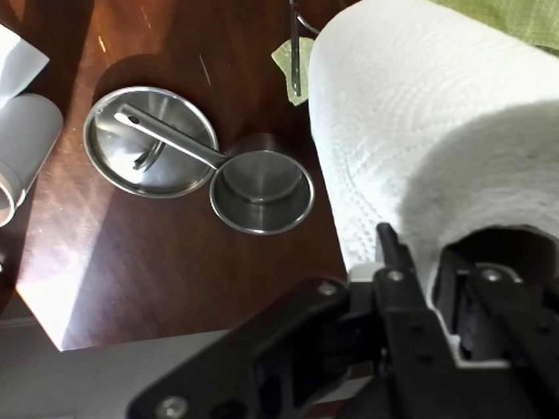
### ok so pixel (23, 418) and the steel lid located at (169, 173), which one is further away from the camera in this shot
pixel (23, 418)

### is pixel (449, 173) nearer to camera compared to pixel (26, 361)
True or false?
true

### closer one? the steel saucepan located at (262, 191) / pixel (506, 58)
pixel (506, 58)

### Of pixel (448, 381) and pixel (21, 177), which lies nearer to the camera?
pixel (448, 381)

